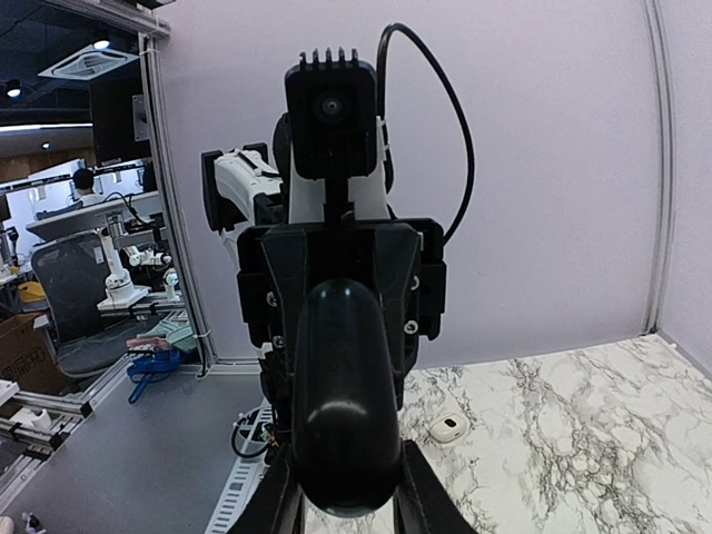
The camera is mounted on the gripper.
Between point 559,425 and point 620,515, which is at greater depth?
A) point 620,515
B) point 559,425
B) point 559,425
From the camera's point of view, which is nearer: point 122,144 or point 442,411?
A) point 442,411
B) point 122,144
A) point 442,411
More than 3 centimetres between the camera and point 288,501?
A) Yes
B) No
A) Yes
